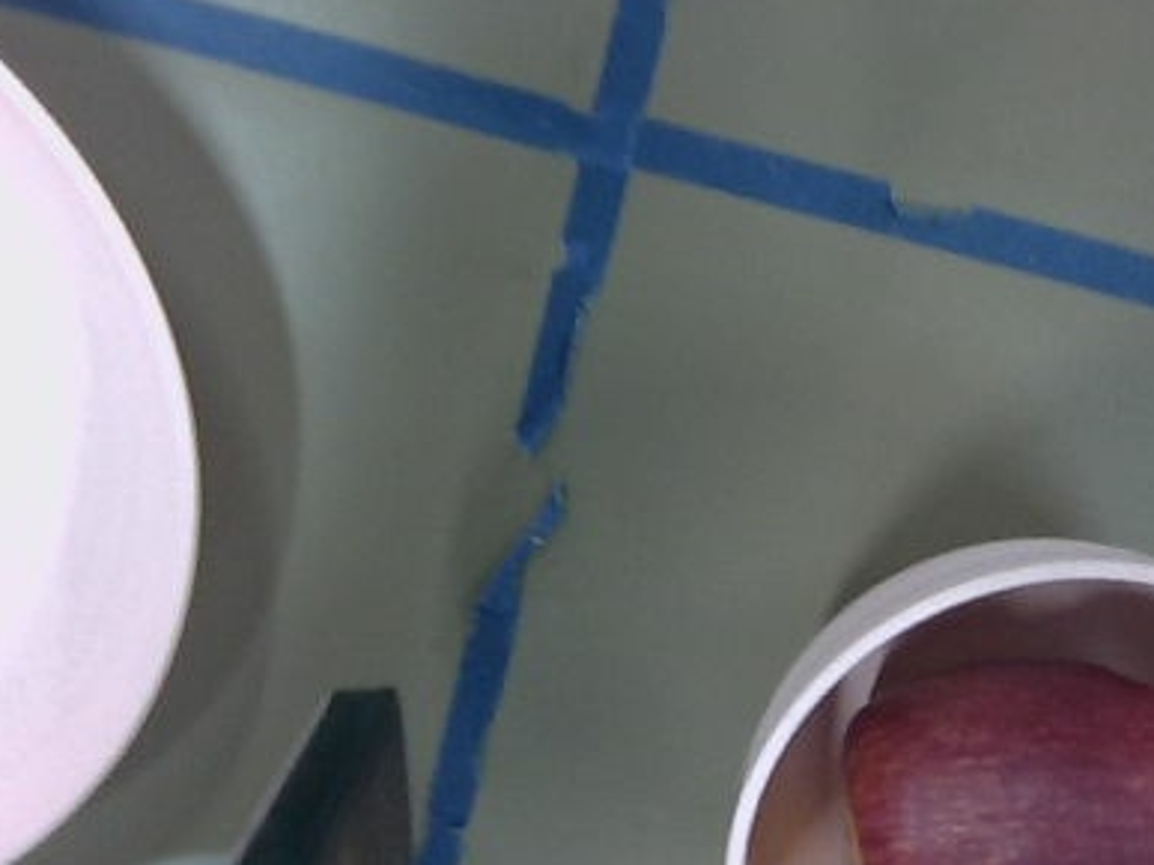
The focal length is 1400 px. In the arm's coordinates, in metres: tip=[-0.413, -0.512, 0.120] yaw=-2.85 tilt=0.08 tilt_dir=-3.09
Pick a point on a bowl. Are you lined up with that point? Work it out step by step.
Bowl: pixel (1134, 615)
Spot straight below the gripper: (745, 448)
Offset right in the picture ≈ 0.076 m
Offset up in the picture ≈ -0.033 m
Picture right, in the arm's axes = (cos(yaw), sin(yaw)) = (cos(-2.85), sin(-2.85)) = (-0.958, -0.287)
Picture up, in the arm's axes = (-sin(yaw), cos(yaw)) = (0.287, -0.958)
Move = offset right · picture right + offset up · picture up = 0.076 · (-0.958, -0.287) + (-0.033) · (0.287, -0.958) = (-0.082, 0.010) m
New position = tip + move = (-0.413, -0.512) + (-0.082, 0.010) = (-0.495, -0.502) m
Distance to move = √((-0.082)² + 0.010²) = 0.083 m
Lined up (within 0.02 m)? 0.083 ≥ 0.02, so no
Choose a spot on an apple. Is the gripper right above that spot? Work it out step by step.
Apple: pixel (1036, 803)
Spot straight below the gripper: (745, 448)
Offset right in the picture ≈ 0.048 m
Offset up in the picture ≈ -0.054 m
Picture right, in the arm's axes = (cos(yaw), sin(yaw)) = (cos(-2.85), sin(-2.85)) = (-0.958, -0.287)
Picture up, in the arm's axes = (-sin(yaw), cos(yaw)) = (0.287, -0.958)
Move = offset right · picture right + offset up · picture up = 0.048 · (-0.958, -0.287) + (-0.054) · (0.287, -0.958) = (-0.061, 0.038) m
New position = tip + move = (-0.413, -0.512) + (-0.061, 0.038) = (-0.474, -0.474) m
Distance to move = √((-0.061)² + 0.038²) = 0.072 m
Lined up (within 0.02 m)? 0.072 ≥ 0.02, so no
